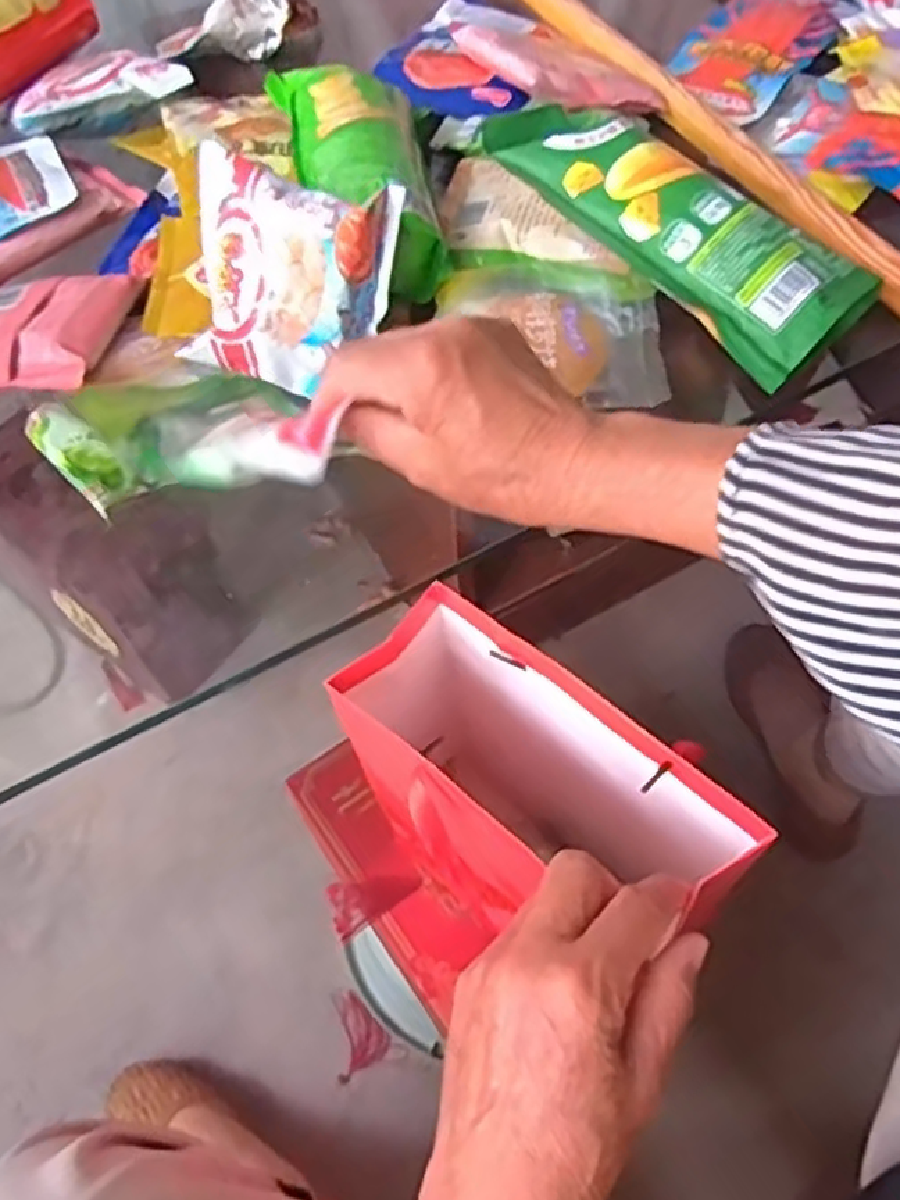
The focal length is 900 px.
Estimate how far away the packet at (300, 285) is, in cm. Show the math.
Opposite edges: (206, 139), (310, 398)
Actual size ≈ 14.6 cm
Size in pixels = √((310 − 206)² + (398 − 139)²) = 279 px
Distance = focal length × actual size / size in pixels = 900 × 14.6 / 279 = 47.1 cm
